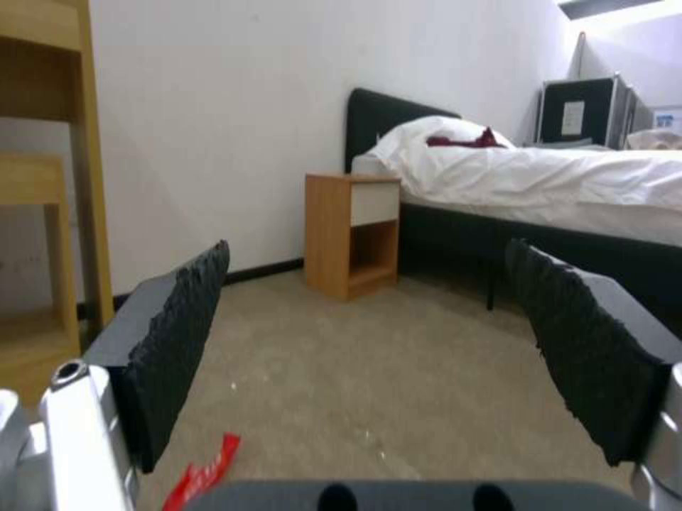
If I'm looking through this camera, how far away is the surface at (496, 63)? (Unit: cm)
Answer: 333.0 cm
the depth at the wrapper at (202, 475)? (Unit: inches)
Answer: 25.5 in
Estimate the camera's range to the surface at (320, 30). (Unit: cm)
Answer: 190.2 cm
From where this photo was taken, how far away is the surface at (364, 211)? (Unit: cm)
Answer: 158.7 cm
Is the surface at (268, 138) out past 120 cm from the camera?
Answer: Yes
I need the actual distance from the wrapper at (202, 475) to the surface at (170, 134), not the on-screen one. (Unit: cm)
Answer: 116.8 cm
